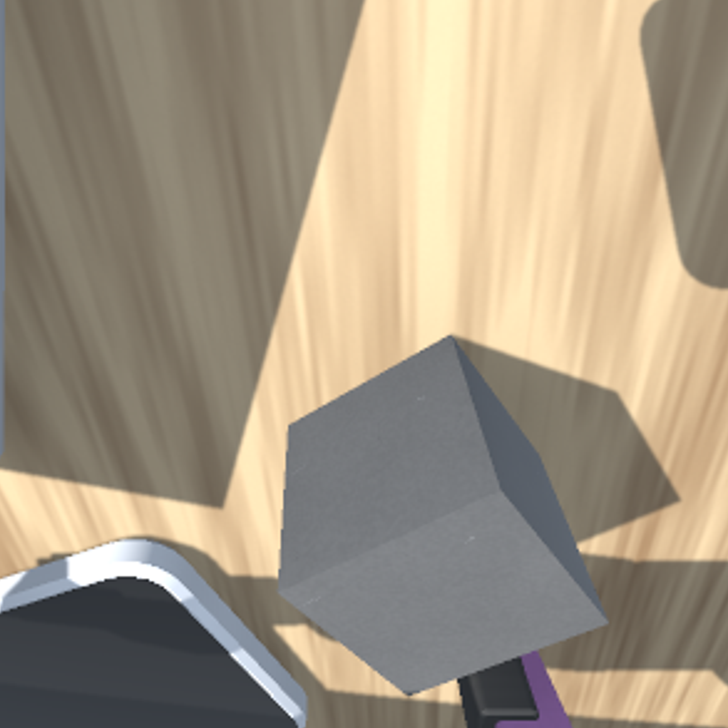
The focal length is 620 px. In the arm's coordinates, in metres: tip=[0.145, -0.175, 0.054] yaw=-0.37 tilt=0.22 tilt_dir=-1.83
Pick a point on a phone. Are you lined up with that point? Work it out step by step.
Phone: at (55, 689)
Spot straight below the gripper: (232, 550)
Gap right in the image ≈ -0.041 m
Gap up in the image ≈ -0.035 m
Image right, in the arm's axes = (cos(yaw), sin(yaw)) = (cos(-0.37), sin(-0.37)) = (0.932, -0.362)
Image up, in the arm's axes = (-sin(yaw), cos(yaw)) = (0.362, 0.932)
Move = gap right · image right + gap up · image up = -0.041 · (0.932, -0.362) + (-0.035) · (0.362, 0.932) = (-0.051, -0.018) m
Goal = tip + move = (0.145, -0.175) + (-0.051, -0.018) = (0.094, -0.193) m
Distance to move = √((-0.051)² + (-0.018)²) = 0.054 m
Lined up (within 0.02 m)? 0.054 ≥ 0.02, so no
